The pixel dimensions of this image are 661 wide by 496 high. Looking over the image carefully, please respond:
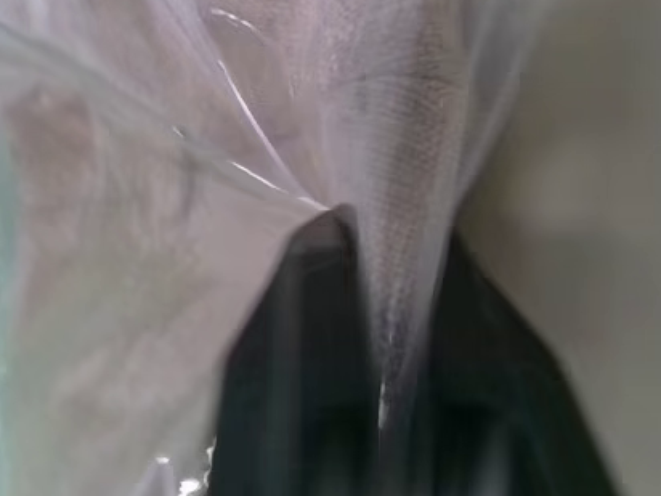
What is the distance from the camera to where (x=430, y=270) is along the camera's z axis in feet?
0.228

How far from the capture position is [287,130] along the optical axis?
0.353 ft

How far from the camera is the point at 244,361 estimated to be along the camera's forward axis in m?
0.065

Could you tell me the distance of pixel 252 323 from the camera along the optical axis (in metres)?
0.068

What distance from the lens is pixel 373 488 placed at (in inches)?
2.69

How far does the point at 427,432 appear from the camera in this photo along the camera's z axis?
6.7cm

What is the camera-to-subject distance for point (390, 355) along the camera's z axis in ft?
0.218

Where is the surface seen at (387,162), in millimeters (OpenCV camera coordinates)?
(6, -10, 71)

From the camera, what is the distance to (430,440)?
0.067m

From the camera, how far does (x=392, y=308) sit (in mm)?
68
